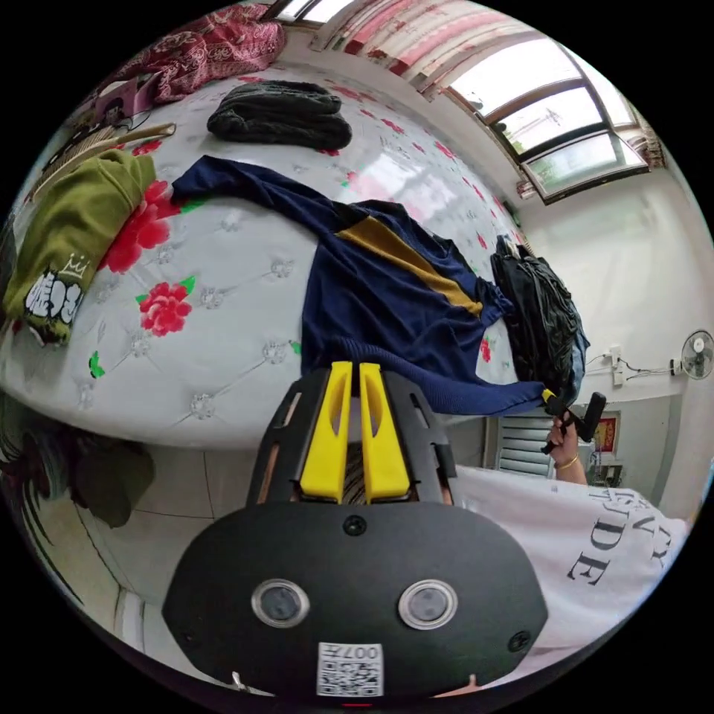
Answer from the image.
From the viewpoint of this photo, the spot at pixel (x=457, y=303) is 21.1 in away.
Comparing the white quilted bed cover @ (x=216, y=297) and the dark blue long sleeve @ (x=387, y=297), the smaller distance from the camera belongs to the white quilted bed cover.
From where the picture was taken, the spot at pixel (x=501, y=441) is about 73.5 in away.
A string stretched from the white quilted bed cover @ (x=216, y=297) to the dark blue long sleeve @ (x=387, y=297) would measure 12.0 in.
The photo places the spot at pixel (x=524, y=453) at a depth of 63.5 in.
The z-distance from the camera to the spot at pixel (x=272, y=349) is 11.2 in.
